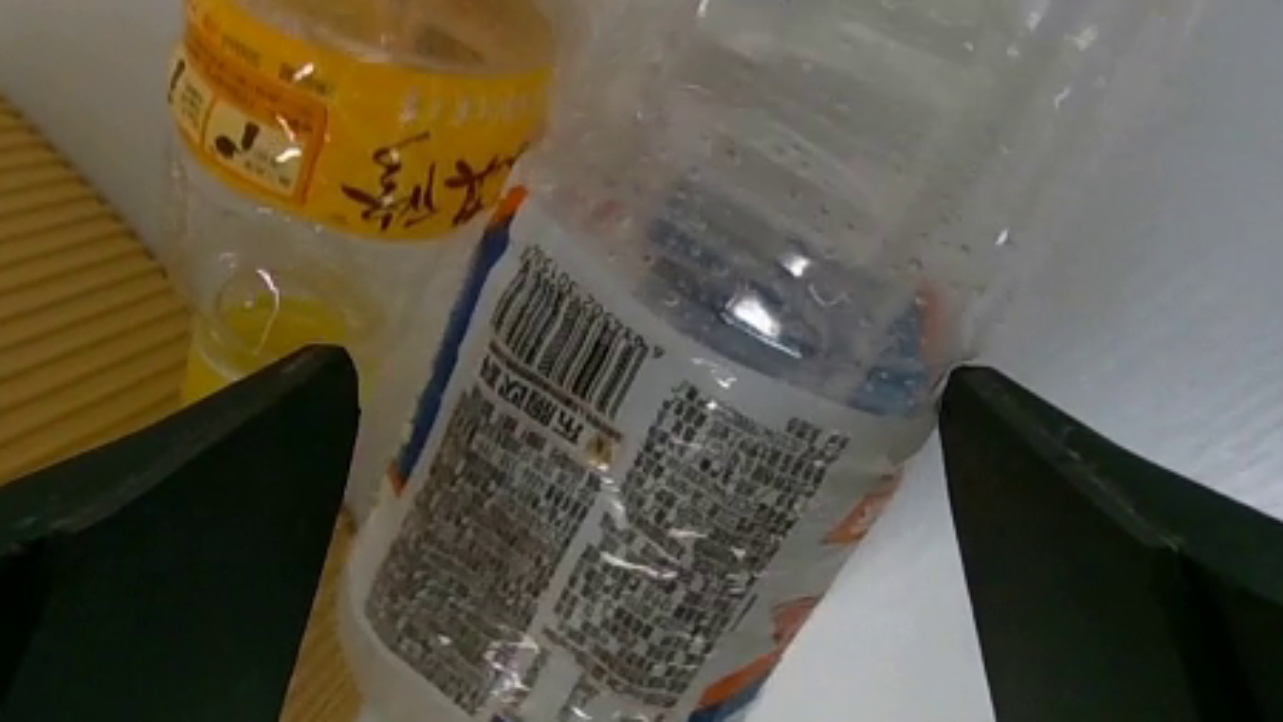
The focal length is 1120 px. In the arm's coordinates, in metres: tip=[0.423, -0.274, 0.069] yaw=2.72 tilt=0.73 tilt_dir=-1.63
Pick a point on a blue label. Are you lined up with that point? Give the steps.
Blue label: pixel (718, 388)
Spot straight below the gripper: (643, 379)
Offset right in the image ≈ 0.015 m
Offset up in the image ≈ 0.004 m
Image right, in the arm's axes = (cos(yaw), sin(yaw)) = (cos(2.72), sin(2.72)) = (-0.912, 0.409)
Image up, in the arm's axes = (-sin(yaw), cos(yaw)) = (-0.409, -0.912)
Move = offset right · image right + offset up · image up = 0.015 · (-0.912, 0.409) + 0.004 · (-0.409, -0.912) = (-0.015, 0.002) m
Target = tip + move = (0.423, -0.274) + (-0.015, 0.002) = (0.408, -0.272) m
Distance to move = √((-0.015)² + 0.002²) = 0.015 m
Lined up (within 0.02 m)? 0.015 < 0.02, so yes
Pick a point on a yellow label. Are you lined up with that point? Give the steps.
Yellow label: pixel (351, 106)
Spot straight below the gripper: (643, 379)
Offset right in the image ≈ -0.041 m
Offset up in the image ≈ 0.034 m
Image right, in the arm's axes = (cos(yaw), sin(yaw)) = (cos(2.72), sin(2.72)) = (-0.912, 0.409)
Image up, in the arm's axes = (-sin(yaw), cos(yaw)) = (-0.409, -0.912)
Move = offset right · image right + offset up · image up = -0.041 · (-0.912, 0.409) + 0.034 · (-0.409, -0.912) = (0.023, -0.048) m
Target = tip + move = (0.423, -0.274) + (0.023, -0.048) = (0.446, -0.322) m
Distance to move = √(0.023² + (-0.048)²) = 0.053 m
Lined up (within 0.02 m)? 0.053 ≥ 0.02, so no
